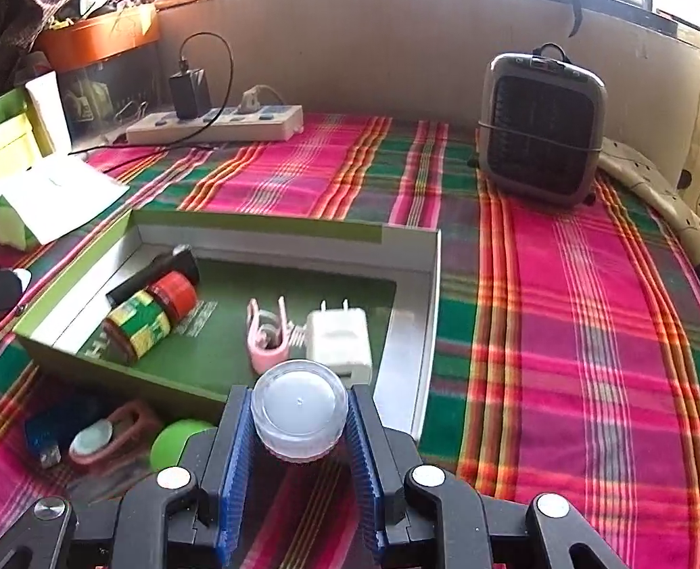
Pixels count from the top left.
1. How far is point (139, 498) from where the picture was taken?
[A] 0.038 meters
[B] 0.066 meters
B
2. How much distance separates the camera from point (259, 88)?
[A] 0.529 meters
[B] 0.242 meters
A
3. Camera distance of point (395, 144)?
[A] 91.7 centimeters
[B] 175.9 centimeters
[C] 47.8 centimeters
C
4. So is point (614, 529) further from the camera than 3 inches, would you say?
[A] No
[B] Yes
B
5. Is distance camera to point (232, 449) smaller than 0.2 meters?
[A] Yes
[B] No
A
